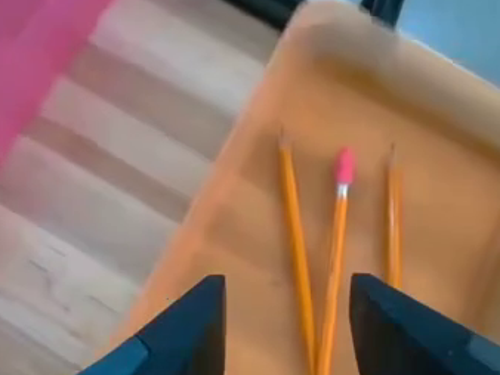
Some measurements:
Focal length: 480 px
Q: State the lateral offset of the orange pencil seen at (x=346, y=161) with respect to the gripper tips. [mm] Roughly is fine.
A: right: 49
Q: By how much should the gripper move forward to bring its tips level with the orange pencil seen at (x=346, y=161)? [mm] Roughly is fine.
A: 196
